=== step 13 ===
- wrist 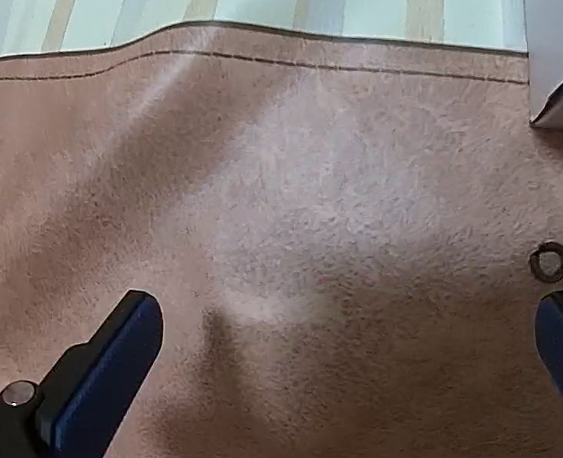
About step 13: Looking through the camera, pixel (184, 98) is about 15.5 centimeters away.
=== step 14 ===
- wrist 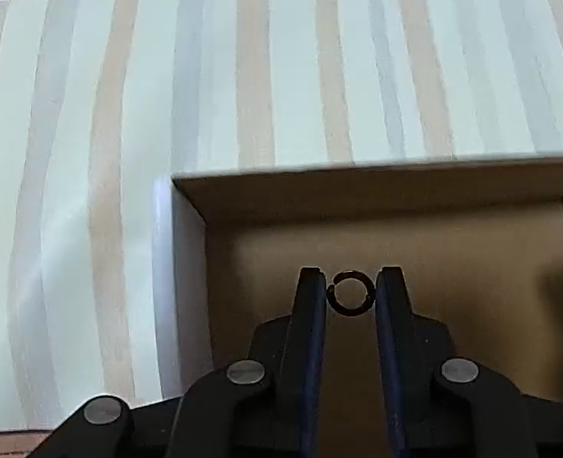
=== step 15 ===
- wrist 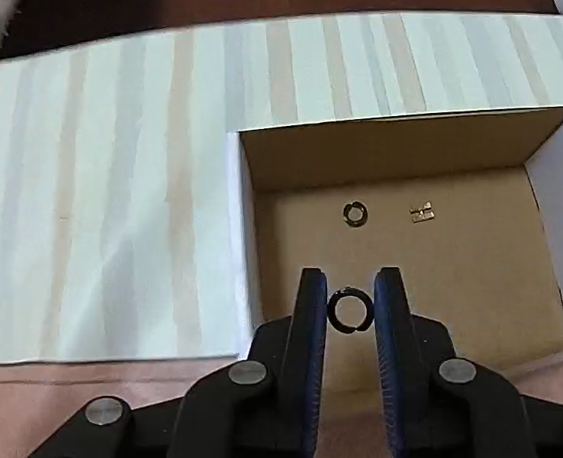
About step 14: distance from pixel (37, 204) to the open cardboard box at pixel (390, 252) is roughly 15.6 centimeters
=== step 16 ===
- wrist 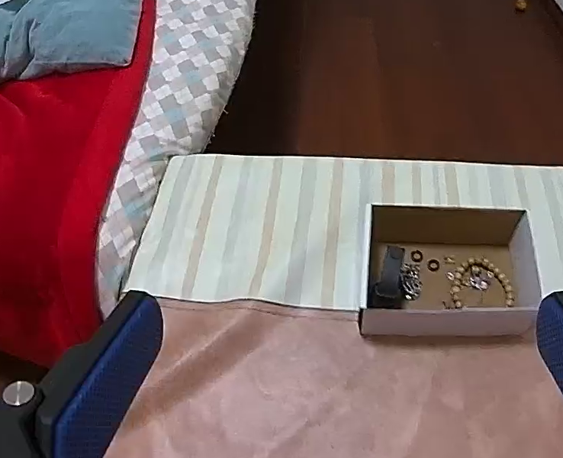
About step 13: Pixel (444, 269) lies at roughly 14.1 centimeters from the camera.
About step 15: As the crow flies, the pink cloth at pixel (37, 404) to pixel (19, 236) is 10.3 centimeters.
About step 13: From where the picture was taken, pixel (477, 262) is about 13.9 centimeters away.
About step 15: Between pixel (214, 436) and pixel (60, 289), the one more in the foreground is pixel (214, 436).
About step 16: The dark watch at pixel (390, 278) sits 45.8 centimeters from the camera.
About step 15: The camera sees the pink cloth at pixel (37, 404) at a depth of 22.6 centimeters.
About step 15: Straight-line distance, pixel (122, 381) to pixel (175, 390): 3.0 centimeters.
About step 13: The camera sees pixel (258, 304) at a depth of 15.3 centimeters.
